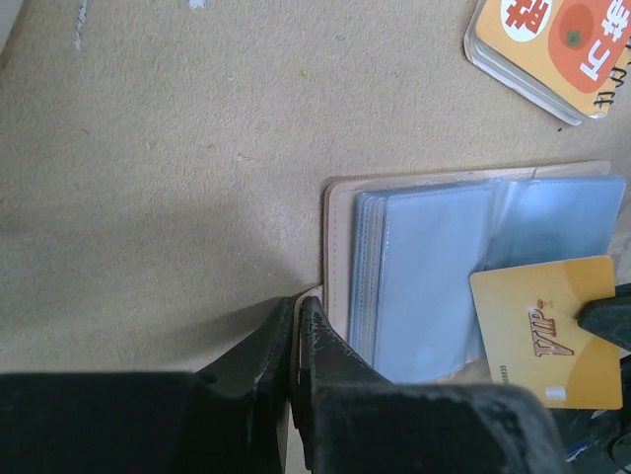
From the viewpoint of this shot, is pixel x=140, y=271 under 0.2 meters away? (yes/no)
yes
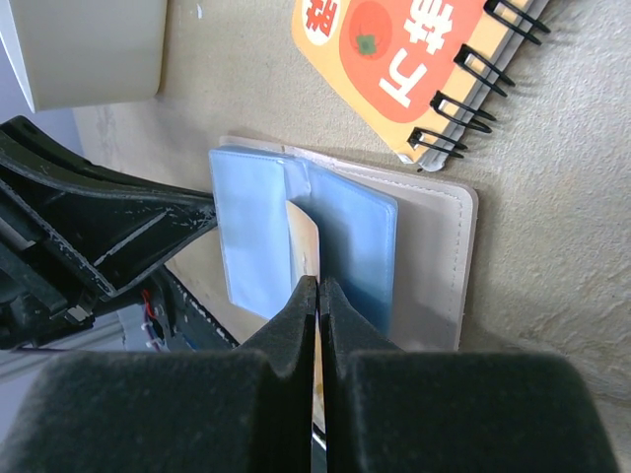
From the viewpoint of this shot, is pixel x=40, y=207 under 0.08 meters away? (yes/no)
no
